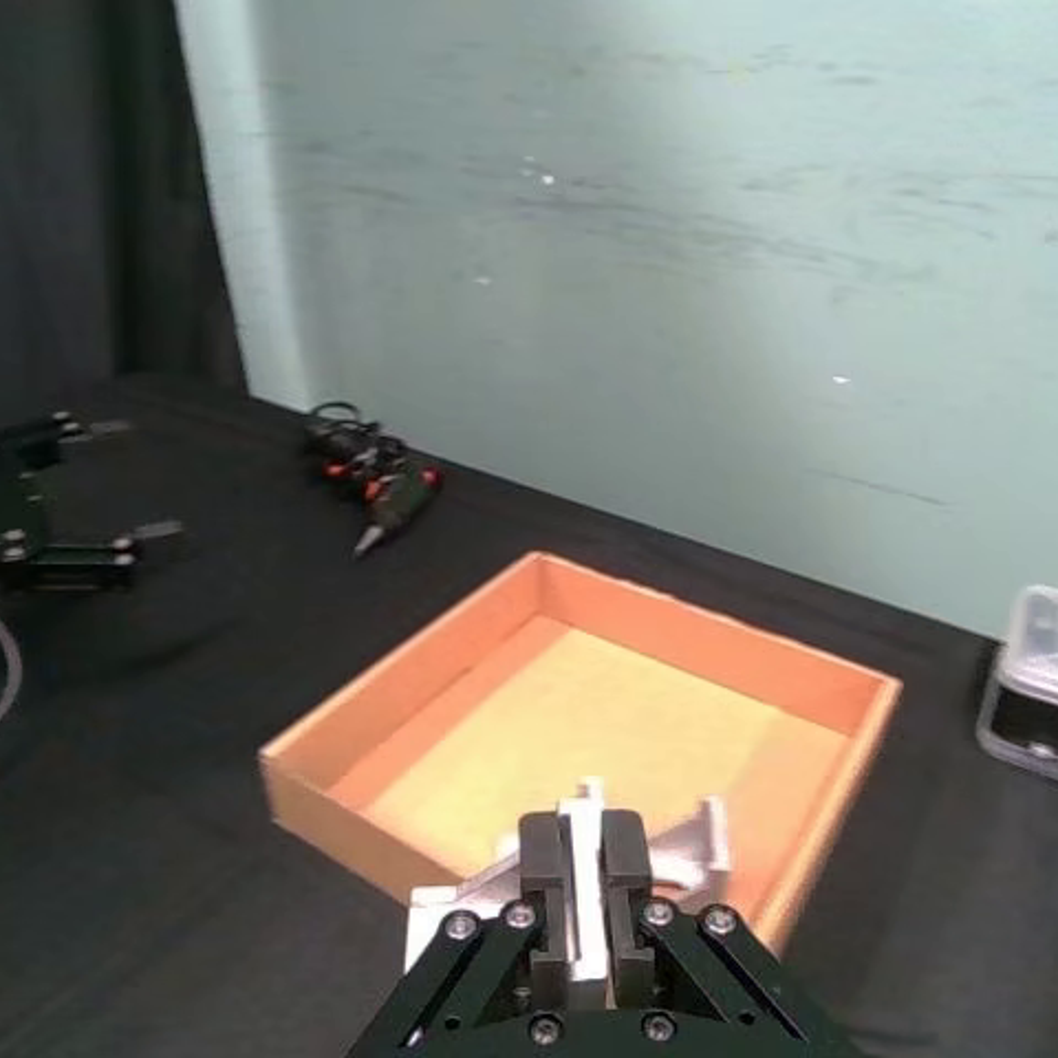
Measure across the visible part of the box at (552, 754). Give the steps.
True size ≈ 20.6 cm
Edges: (352, 681), (824, 854)
Size in pixels = √((824 - 352)² + (854 - 681)²) = 503 px
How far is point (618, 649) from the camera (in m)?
0.476
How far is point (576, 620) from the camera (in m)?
0.490
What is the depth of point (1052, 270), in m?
0.631
